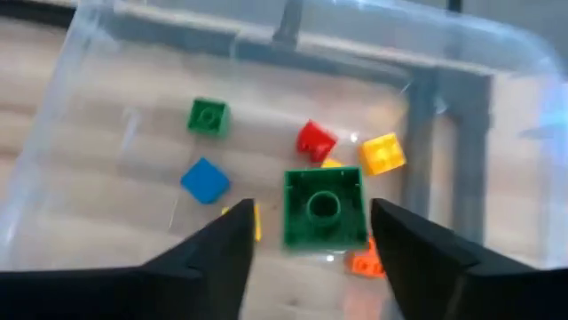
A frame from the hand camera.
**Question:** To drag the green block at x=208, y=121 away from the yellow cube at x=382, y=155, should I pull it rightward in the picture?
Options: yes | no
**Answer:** no

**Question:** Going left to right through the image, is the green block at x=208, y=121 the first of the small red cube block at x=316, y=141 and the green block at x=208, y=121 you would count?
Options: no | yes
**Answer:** yes

